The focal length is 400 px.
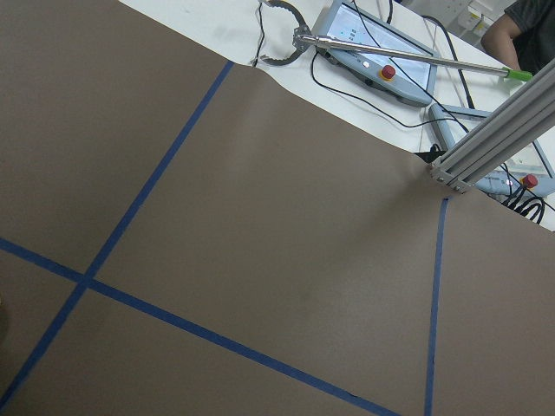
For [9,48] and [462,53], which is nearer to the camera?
[9,48]

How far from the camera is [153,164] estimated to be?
490 mm

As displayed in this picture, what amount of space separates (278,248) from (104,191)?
210mm

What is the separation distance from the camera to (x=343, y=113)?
0.825 m

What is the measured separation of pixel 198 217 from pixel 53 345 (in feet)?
0.636

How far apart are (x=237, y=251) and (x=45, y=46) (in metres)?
0.366

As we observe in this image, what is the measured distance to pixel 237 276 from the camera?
0.457 m

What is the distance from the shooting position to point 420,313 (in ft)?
1.704

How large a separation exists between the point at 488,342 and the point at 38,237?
0.557 metres

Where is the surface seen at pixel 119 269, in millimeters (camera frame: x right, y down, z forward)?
(-163, 61, 415)

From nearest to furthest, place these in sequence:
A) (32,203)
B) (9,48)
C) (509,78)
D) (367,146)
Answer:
1. (32,203)
2. (9,48)
3. (367,146)
4. (509,78)

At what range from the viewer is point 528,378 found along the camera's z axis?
0.530m

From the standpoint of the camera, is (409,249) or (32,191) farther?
(409,249)

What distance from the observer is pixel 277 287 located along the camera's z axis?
46.8cm

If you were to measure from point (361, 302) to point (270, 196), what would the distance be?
0.176 metres

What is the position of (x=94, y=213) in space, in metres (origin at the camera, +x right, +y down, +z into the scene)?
(-0.198, 0.004, 0.435)

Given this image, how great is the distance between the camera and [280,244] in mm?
497

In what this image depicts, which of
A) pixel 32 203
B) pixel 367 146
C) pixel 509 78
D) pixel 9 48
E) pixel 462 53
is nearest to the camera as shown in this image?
pixel 32 203

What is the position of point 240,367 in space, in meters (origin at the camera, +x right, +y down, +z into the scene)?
(-0.038, 0.160, 0.410)

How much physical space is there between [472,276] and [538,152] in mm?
550

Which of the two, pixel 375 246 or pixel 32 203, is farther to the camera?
pixel 375 246

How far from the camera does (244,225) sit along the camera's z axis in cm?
49.2

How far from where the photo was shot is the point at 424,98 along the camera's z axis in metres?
0.895
